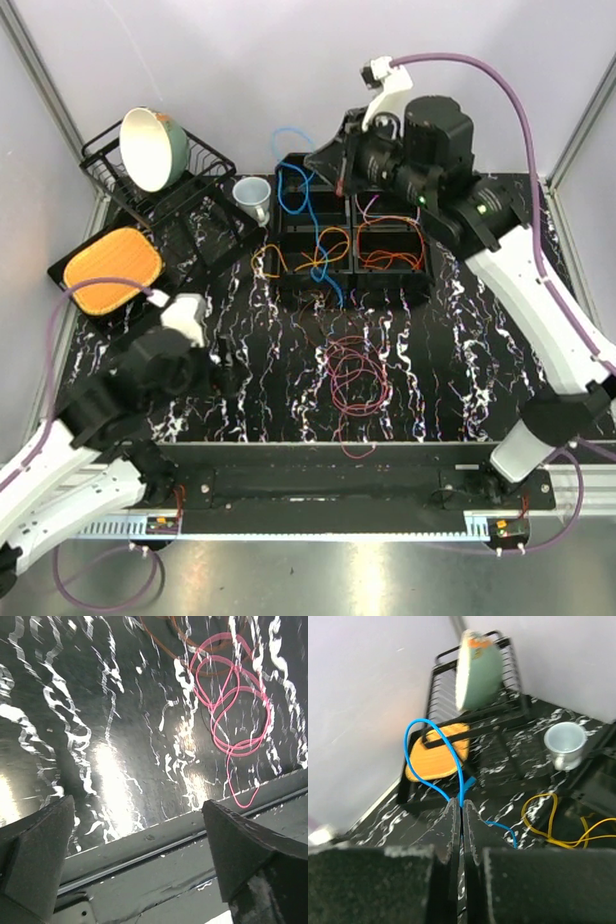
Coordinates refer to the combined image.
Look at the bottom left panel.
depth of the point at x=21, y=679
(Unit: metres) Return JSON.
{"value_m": 0.262}
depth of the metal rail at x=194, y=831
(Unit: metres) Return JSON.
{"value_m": 0.352}
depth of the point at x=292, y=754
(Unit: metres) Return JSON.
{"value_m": 0.410}
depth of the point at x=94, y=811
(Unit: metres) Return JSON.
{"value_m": 0.296}
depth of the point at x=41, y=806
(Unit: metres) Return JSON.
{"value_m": 0.274}
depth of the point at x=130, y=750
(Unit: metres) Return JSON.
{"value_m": 0.310}
